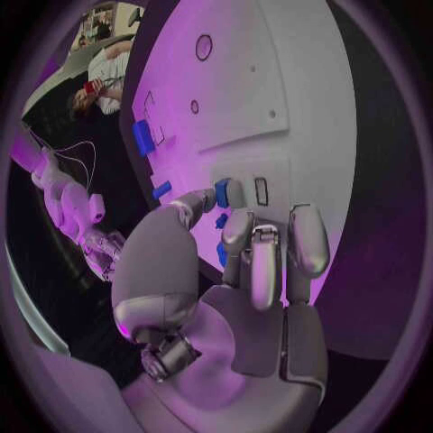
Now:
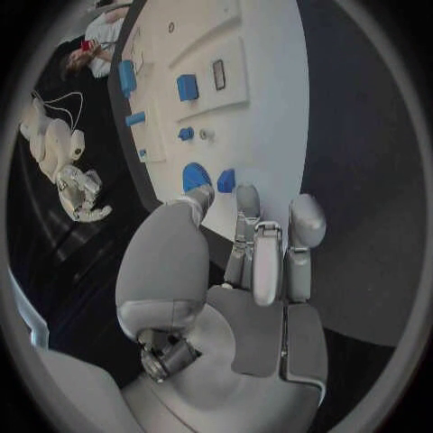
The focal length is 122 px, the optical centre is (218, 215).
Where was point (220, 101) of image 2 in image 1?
[262, 214]
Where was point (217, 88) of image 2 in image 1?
[259, 203]
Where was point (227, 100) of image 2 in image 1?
[269, 216]
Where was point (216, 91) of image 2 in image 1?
[258, 205]
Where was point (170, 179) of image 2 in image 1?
[200, 239]
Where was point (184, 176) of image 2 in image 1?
[219, 251]
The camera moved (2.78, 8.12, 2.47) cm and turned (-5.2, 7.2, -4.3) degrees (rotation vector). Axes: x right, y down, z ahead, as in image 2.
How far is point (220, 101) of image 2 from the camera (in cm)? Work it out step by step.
In image 1: (262, 214)
Lens distortion: too large to triangulate
Estimated depth: about 10.1 cm
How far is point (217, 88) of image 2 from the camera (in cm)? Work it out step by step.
In image 1: (259, 203)
Lens distortion: small
Without the rotation = (259, 203) rotated by (5.2, -7.2, 4.3) degrees = (244, 195)
Disparity in y = 195 - 88 = 107 px
Pixels from centre = 195 - 215 = -20 px
Depth = (focal length * move down - pixels from centre * move ahead) / disparity = (122 * 8.12 - (-20) * 2.47) / 107 = (990.64 - (-49.4)) / 107 = 1040.04 / 107 = 9.7 cm
